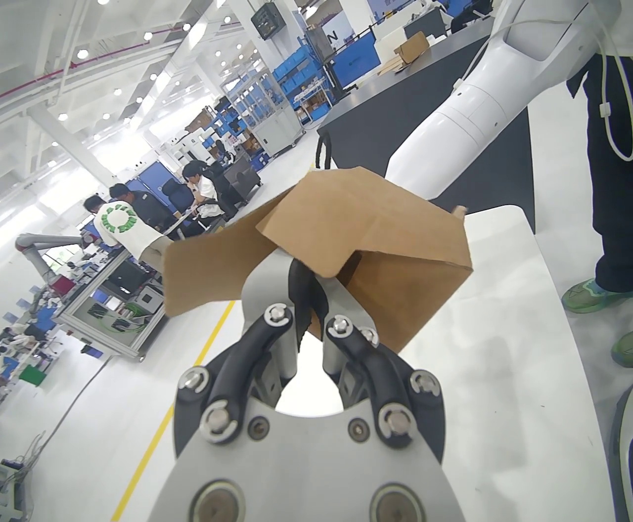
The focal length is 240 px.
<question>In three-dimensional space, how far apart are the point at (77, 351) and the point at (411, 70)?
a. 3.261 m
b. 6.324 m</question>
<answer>b</answer>
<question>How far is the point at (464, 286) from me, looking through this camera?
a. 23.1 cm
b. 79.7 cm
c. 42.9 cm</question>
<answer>c</answer>
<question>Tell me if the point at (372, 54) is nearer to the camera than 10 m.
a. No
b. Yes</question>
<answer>b</answer>
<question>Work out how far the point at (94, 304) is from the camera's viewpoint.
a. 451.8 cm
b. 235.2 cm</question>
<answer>b</answer>
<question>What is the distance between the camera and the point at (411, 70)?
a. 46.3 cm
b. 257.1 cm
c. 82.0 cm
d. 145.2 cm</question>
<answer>c</answer>
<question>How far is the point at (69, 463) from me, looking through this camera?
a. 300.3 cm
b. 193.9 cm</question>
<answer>b</answer>
